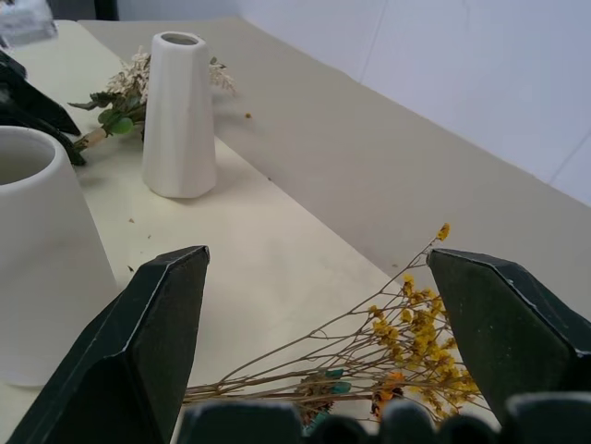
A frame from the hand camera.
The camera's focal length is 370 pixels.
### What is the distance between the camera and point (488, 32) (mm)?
549 mm

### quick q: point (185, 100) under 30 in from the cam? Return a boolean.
true

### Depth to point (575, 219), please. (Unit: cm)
53.0 cm

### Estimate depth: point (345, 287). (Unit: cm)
33.6 cm

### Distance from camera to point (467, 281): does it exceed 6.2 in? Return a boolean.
false

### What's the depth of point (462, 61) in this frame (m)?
0.588 m

